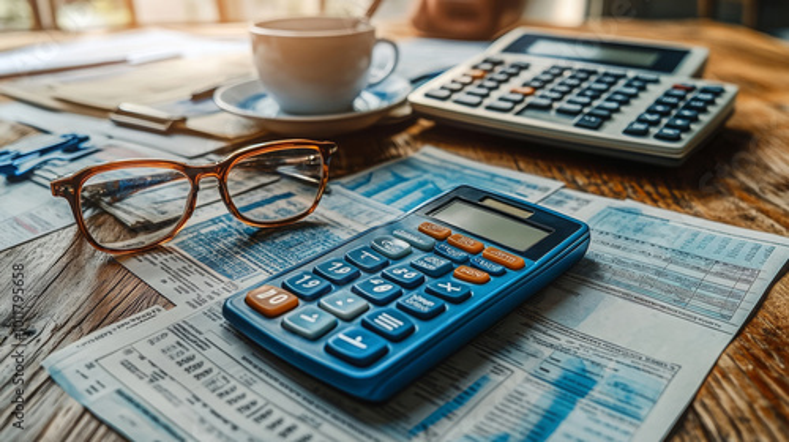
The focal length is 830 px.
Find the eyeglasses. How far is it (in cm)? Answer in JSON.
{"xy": [174, 193], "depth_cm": 46.7}
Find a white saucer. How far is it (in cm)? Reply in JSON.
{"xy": [313, 123], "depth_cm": 51.6}
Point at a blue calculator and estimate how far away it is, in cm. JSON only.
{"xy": [409, 291], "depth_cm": 35.5}
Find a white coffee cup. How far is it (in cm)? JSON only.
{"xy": [316, 62], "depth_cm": 51.1}
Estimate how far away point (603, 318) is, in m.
0.363
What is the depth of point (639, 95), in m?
0.538
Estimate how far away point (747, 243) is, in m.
0.415
